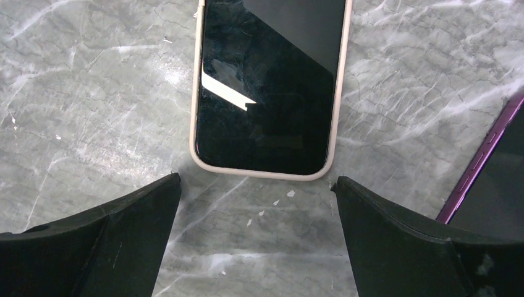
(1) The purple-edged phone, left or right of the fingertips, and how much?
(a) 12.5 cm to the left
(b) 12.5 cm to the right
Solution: b
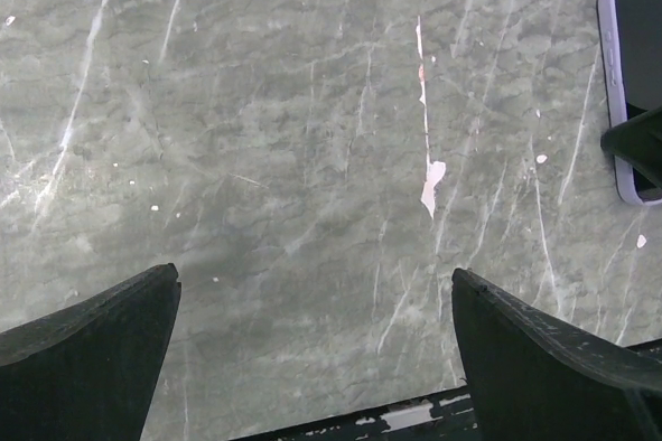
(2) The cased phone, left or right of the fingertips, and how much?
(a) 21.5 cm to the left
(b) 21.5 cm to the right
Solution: b
